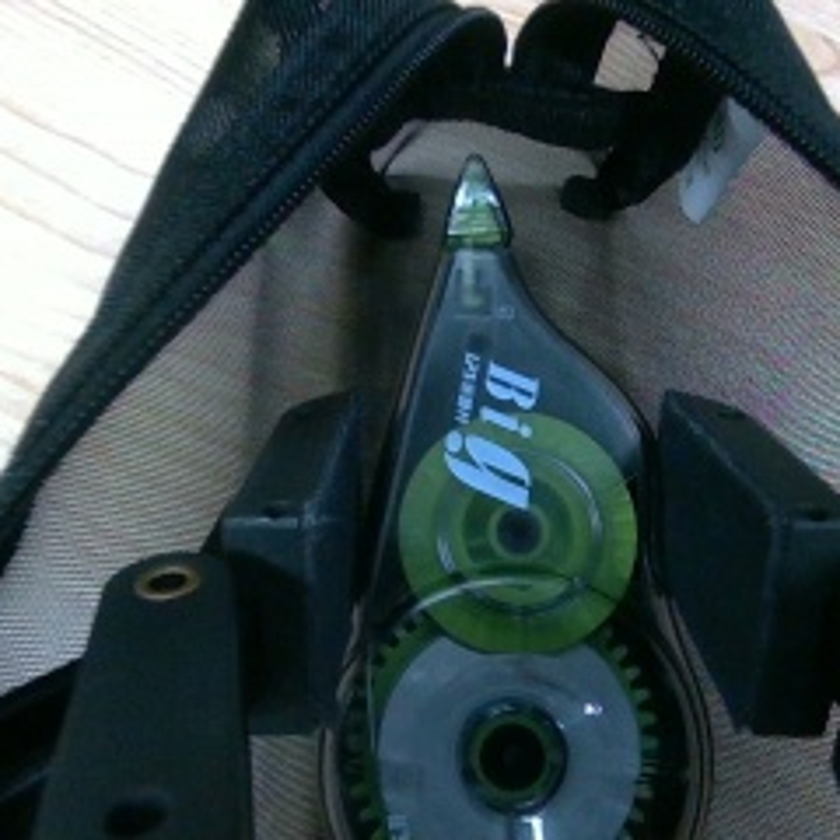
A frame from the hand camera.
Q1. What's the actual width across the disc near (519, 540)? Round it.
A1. 3 centimeters

